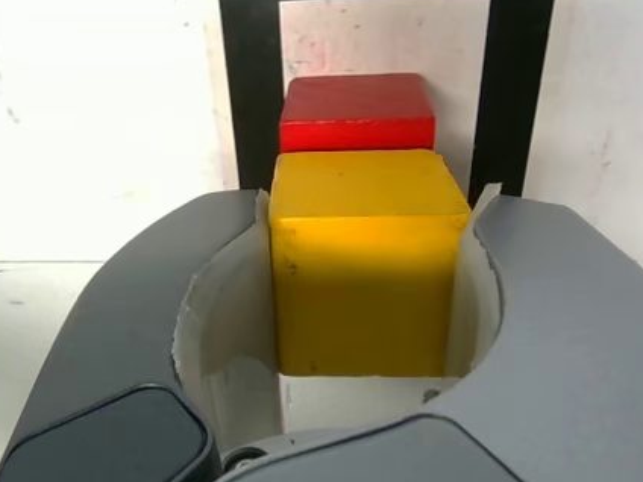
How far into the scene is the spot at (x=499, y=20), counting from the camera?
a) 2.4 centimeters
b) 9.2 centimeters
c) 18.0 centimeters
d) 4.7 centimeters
c) 18.0 centimeters
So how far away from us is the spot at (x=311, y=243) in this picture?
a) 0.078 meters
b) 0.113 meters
b) 0.113 meters
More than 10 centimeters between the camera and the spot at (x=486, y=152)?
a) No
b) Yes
b) Yes
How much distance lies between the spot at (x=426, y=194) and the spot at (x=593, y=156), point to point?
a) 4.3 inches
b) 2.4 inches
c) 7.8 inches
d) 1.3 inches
a) 4.3 inches
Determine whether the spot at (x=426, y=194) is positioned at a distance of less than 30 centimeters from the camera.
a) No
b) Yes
b) Yes
